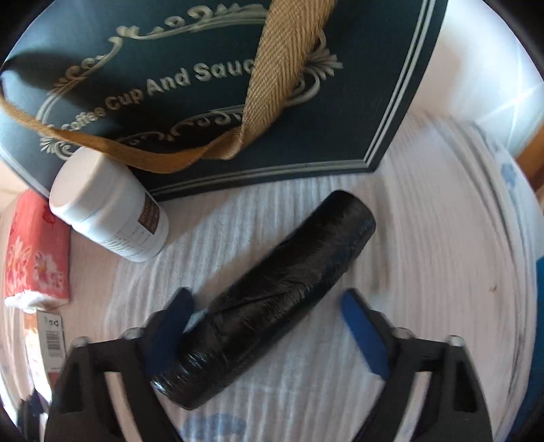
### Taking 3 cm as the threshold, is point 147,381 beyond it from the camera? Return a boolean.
true

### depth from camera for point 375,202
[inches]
Maybe 5.4 in.

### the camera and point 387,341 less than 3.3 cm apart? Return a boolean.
false

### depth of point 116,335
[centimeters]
It's 10.5 cm away.

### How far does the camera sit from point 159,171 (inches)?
It's about 3.5 in away.

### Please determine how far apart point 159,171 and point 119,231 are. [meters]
About 0.039 m apart.

